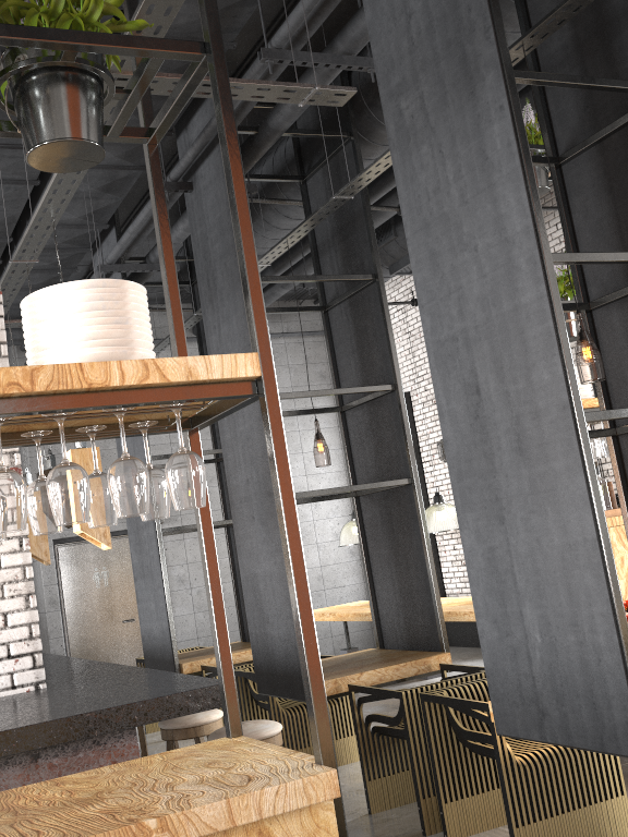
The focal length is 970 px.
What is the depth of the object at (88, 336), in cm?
256.4
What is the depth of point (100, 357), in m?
2.531
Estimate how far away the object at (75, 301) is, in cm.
257.8
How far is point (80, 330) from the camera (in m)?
2.548
